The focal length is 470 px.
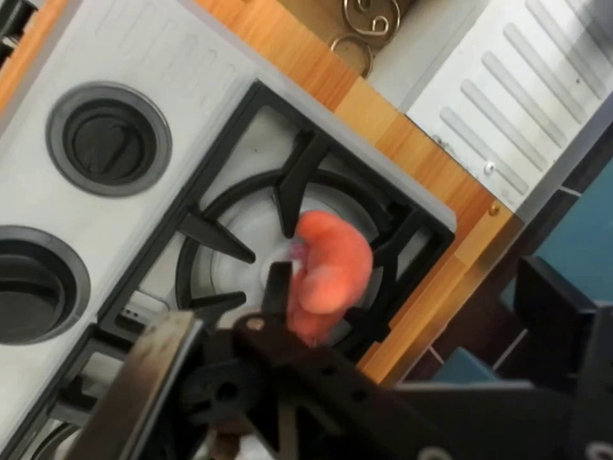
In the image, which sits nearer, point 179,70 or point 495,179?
point 179,70

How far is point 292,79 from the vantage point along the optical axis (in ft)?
0.741

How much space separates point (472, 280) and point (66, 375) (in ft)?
0.786

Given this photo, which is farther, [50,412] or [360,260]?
[50,412]

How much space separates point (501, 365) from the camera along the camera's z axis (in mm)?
265

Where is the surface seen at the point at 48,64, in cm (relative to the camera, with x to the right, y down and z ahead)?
(-10.1, -6.5, 18.9)

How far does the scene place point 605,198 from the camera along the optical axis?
0.227m

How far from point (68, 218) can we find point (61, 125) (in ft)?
0.135

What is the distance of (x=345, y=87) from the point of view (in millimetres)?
234

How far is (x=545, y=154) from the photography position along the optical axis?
28.2 centimetres

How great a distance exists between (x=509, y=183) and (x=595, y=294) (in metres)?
0.098

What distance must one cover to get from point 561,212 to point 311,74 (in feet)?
0.579

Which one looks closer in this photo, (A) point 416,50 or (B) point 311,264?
(B) point 311,264

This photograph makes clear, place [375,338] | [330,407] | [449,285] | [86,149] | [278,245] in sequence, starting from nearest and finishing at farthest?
[330,407] < [86,149] < [278,245] < [375,338] < [449,285]

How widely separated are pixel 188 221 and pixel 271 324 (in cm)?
10.7

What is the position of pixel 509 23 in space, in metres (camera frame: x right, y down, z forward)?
(0.108, -0.110, 0.244)

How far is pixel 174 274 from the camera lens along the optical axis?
23.3 cm

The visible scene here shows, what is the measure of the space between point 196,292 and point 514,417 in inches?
6.87

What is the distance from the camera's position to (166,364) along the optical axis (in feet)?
0.324

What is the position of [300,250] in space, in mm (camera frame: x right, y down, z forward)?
(-3, 10, 223)

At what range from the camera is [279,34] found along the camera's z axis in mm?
218

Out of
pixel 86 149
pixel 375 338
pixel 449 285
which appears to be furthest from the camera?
pixel 449 285

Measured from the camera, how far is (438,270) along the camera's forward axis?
0.966ft
